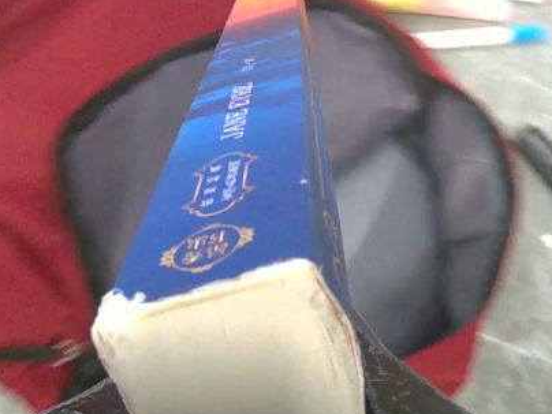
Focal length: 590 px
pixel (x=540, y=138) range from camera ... 439 millimetres.
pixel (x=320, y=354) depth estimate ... 69 millimetres.
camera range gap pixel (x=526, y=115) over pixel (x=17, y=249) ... 67 millimetres.
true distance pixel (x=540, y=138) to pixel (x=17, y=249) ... 380 millimetres.
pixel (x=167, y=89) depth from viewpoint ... 405 millimetres.
